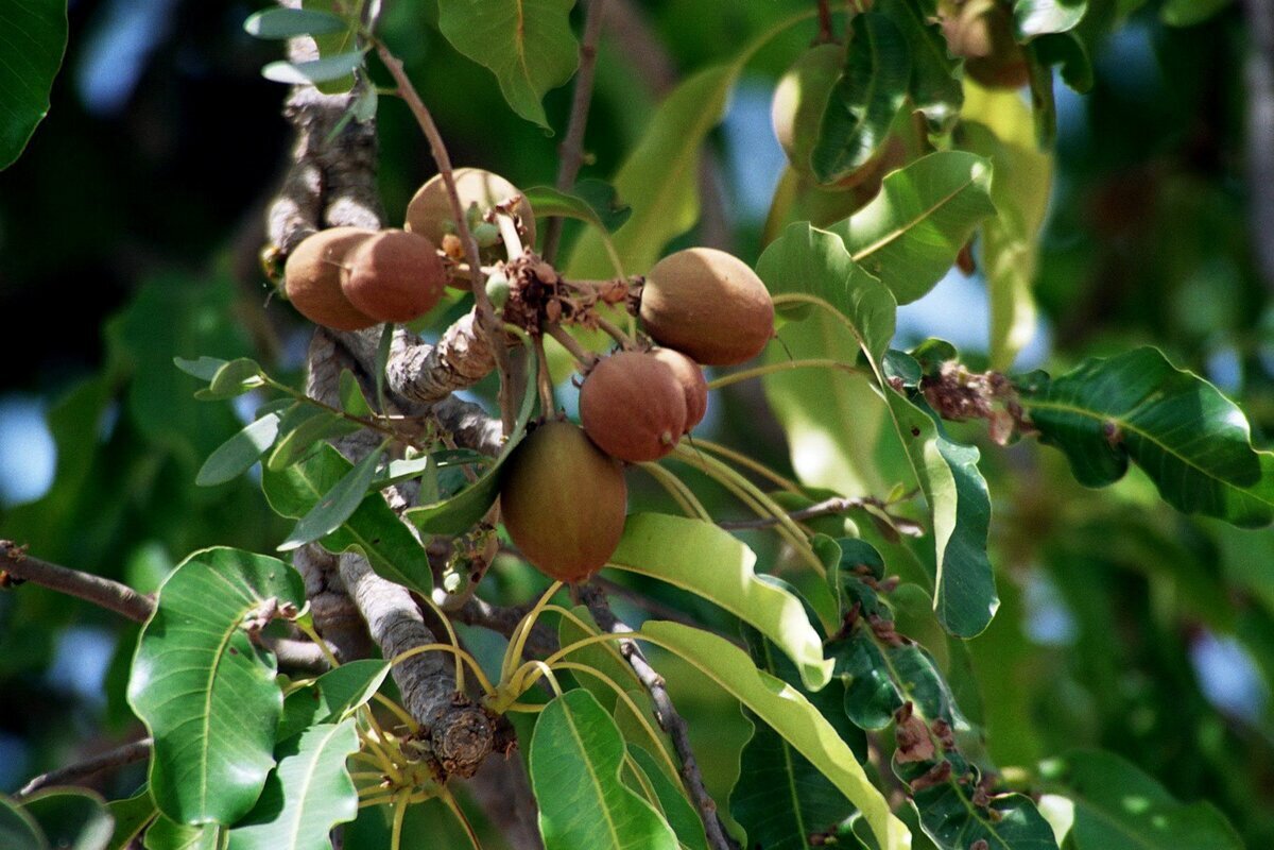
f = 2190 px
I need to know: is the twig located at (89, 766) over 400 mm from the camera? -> Yes.
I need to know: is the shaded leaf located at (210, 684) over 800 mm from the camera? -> No.
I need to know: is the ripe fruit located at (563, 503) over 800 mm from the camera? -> No.
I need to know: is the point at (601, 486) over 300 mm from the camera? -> Yes.
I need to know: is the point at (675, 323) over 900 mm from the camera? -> No.
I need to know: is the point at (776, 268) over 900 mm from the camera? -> No.
